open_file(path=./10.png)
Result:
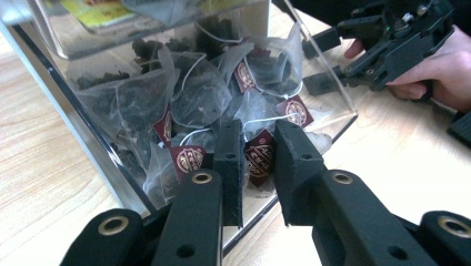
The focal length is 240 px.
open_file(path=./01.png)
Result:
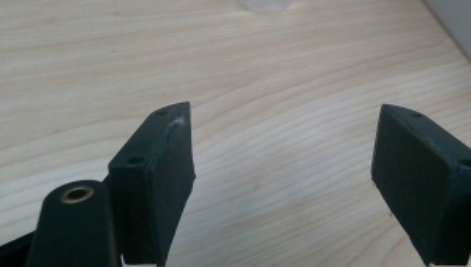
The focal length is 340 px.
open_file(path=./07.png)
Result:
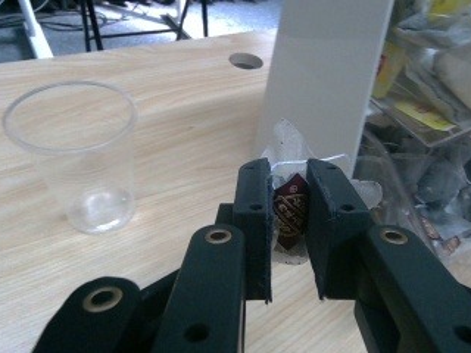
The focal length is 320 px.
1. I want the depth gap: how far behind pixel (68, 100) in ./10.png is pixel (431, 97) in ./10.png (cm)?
18.1 cm
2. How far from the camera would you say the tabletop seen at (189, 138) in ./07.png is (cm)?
33.1 cm
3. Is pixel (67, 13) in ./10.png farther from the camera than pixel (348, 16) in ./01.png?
No
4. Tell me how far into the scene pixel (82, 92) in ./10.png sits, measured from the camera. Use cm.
10.8 cm
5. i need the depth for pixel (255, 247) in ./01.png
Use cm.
17.6 cm
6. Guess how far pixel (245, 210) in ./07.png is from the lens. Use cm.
7.8 cm
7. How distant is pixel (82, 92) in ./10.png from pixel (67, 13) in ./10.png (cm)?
4.3 cm
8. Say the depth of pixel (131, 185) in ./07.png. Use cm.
23.7 cm
